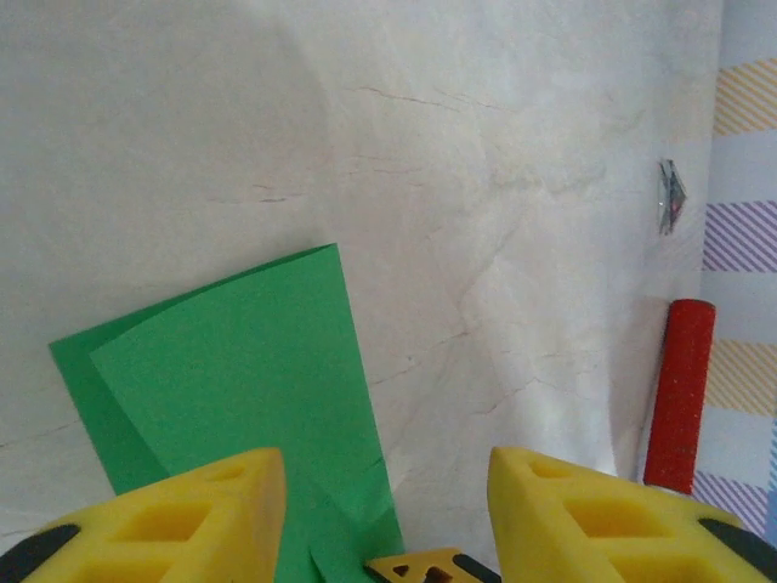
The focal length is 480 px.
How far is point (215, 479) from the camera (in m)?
0.077
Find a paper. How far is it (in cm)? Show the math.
Position in the image: (244, 363)
Opposite edges: (117, 489), (367, 397)
Apparent size = sqrt((367 - 117)^2 + (489 - 397)^2) = 266 px
Real size ≈ 9.5 cm
Depth = focal length * real size / apparent size = 480 * 9.5 / 266 = 17.1 cm
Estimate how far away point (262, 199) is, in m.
0.161
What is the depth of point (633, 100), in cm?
38.9
